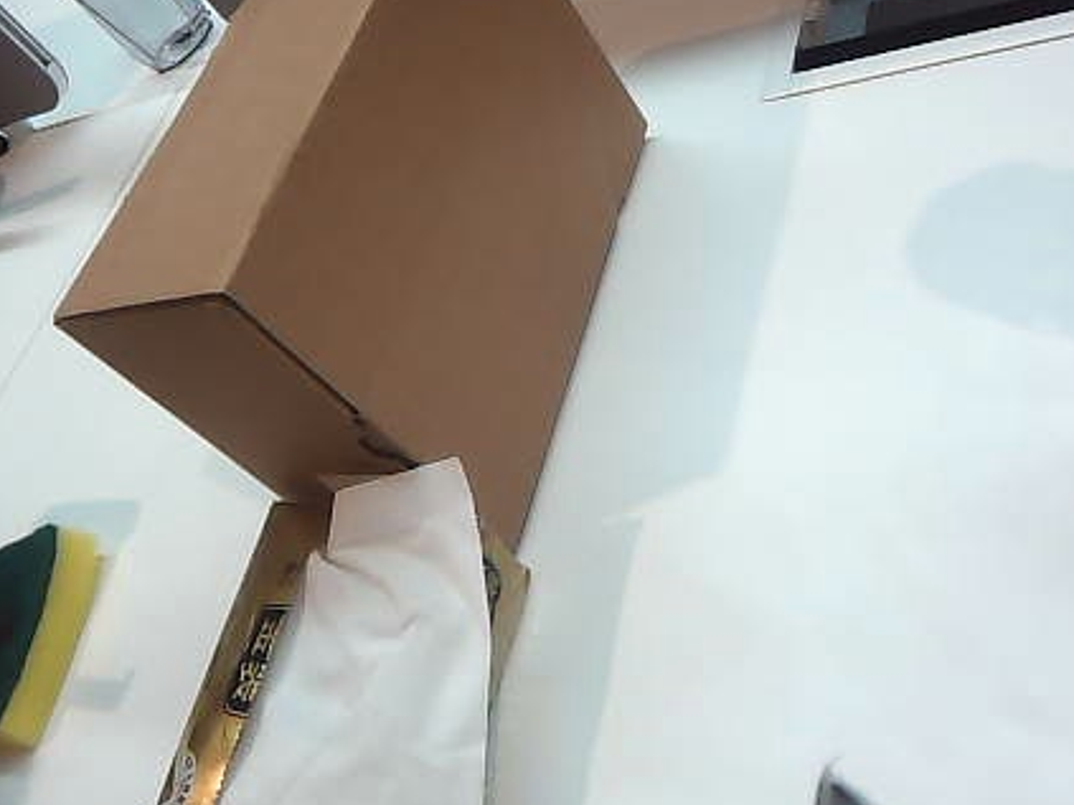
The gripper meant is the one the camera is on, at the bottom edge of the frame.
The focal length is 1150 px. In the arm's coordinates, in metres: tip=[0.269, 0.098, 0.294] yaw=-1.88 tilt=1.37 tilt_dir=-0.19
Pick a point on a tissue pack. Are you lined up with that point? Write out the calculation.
Tissue pack: at (349, 719)
Going straight down, the gripper lands: below the picture
Gap right in the picture: about -0.159 m
Gap up in the picture: about 0.140 m
Picture right, in the arm's axes = (cos(yaw), sin(yaw)) = (cos(-1.88), sin(-1.88)) = (-0.304, -0.953)
Picture up, in the arm's axes = (-sin(yaw), cos(yaw)) = (0.953, -0.304)
Move = gap right * picture right + gap up * picture up = -0.159 * (-0.304, -0.953) + 0.140 * (0.953, -0.304) = (0.182, 0.109) m
New position = tip + move = (0.269, 0.098) + (0.182, 0.109) = (0.451, 0.207) m
Distance to move = sqrt(0.182^2 + 0.109^2) = 0.212 m
Lined up (within 0.02 m)? 0.212 >= 0.02, so no
